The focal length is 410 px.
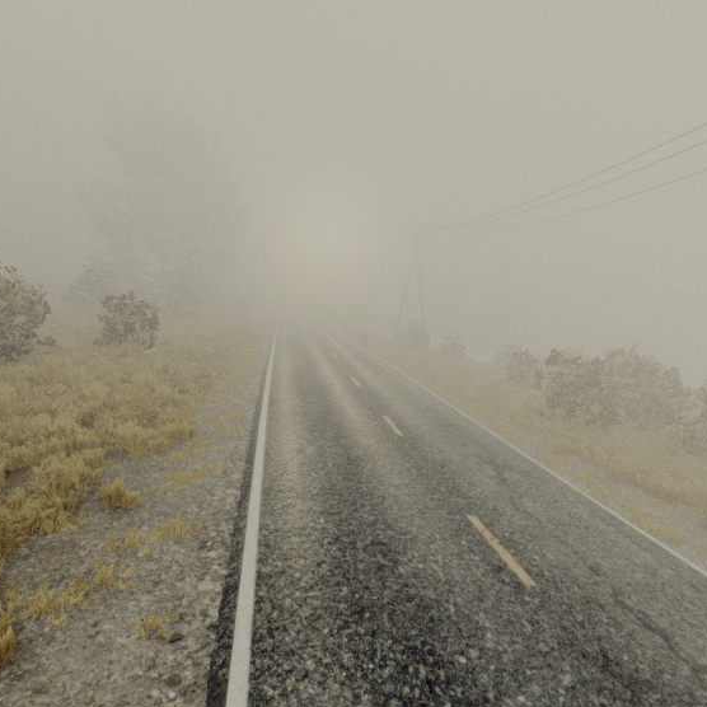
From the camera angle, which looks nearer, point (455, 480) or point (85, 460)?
point (85, 460)

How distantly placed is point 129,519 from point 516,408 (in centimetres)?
1565

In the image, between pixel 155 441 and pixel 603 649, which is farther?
pixel 155 441

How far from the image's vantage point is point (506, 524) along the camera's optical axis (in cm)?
678

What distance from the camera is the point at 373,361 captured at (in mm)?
25324

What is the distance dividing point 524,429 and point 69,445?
1377cm

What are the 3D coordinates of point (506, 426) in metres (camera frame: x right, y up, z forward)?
(5.58, -2.69, 14.51)

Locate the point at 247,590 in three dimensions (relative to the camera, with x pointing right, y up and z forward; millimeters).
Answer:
(-1204, -2717, 4605)

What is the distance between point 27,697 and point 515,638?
452cm

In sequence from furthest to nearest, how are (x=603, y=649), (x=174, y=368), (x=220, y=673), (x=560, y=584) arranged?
(x=174, y=368) > (x=560, y=584) > (x=603, y=649) > (x=220, y=673)

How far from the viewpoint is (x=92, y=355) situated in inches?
591

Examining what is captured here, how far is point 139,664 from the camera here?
12.2 feet

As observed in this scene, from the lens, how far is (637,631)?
15.2 feet

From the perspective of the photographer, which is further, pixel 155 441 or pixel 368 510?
pixel 155 441

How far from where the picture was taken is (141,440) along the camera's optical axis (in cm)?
814

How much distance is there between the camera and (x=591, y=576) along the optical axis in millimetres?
5624

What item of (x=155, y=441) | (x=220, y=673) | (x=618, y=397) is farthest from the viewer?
(x=618, y=397)

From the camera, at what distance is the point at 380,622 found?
14.1 feet

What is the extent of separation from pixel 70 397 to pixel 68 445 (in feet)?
10.3

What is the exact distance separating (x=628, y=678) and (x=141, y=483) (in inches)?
281

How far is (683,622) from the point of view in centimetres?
494
